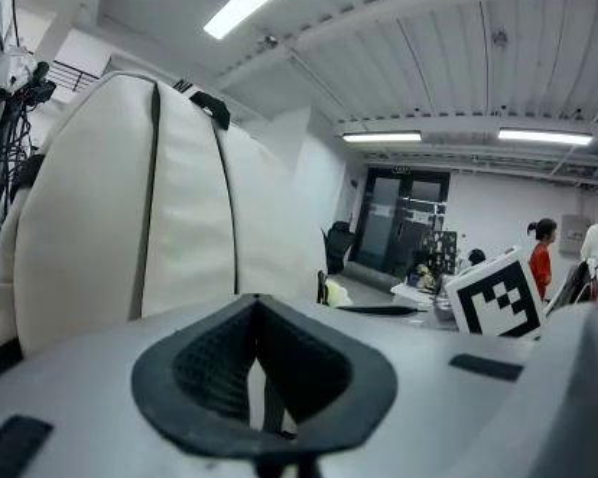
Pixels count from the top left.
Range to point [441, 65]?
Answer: 172.0 cm
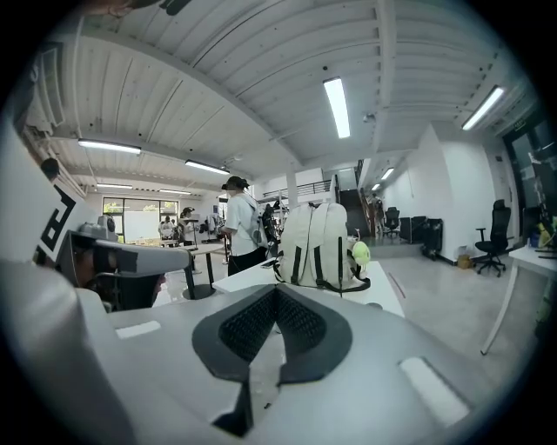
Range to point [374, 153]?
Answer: 268.2 cm
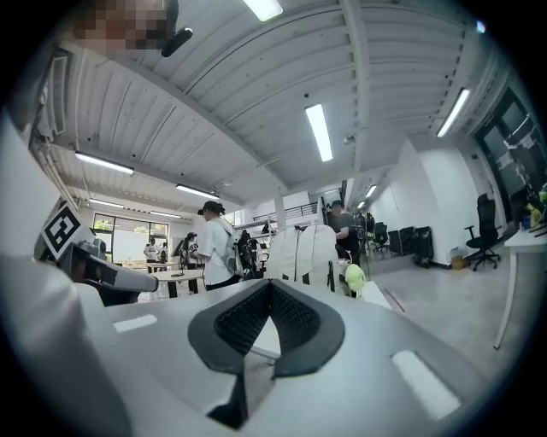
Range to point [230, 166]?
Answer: 270.0 cm
